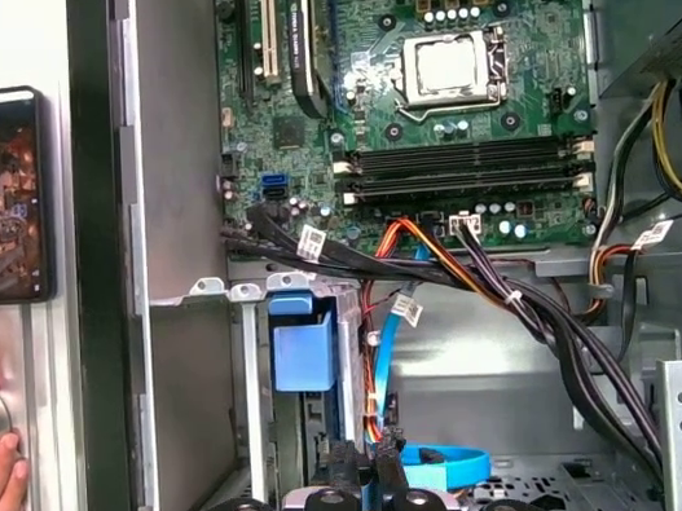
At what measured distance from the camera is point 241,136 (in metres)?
0.354

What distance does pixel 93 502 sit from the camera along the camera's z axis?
195 mm

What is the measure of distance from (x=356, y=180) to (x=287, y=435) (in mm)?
180

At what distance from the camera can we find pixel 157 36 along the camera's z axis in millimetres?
269

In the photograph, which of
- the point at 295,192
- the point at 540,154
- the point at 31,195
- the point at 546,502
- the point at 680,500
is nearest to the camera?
the point at 680,500

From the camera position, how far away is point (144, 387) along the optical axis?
7.89 inches

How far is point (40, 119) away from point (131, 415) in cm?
29.3

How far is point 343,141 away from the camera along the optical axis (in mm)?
344

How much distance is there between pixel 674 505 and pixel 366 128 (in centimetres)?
25.9

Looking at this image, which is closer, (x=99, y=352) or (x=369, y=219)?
(x=99, y=352)

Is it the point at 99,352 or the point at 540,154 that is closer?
the point at 99,352

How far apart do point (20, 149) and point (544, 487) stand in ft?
1.440

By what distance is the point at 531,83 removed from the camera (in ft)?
1.082

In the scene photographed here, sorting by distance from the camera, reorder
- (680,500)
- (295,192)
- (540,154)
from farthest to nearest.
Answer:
(295,192) → (540,154) → (680,500)

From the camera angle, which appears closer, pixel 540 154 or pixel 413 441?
pixel 540 154

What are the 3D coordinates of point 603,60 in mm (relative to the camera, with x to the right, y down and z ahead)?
(165, -123, 322)

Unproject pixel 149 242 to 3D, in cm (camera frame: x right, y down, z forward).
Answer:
(-9.3, -0.6, 24.8)

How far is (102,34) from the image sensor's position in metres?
0.201

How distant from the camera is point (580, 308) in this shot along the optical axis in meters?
0.330

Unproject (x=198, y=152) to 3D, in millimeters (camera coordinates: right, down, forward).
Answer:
(-89, -65, 319)

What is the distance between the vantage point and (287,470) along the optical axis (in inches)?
8.14

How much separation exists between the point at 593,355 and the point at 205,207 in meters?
0.235

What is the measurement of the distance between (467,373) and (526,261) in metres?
0.084
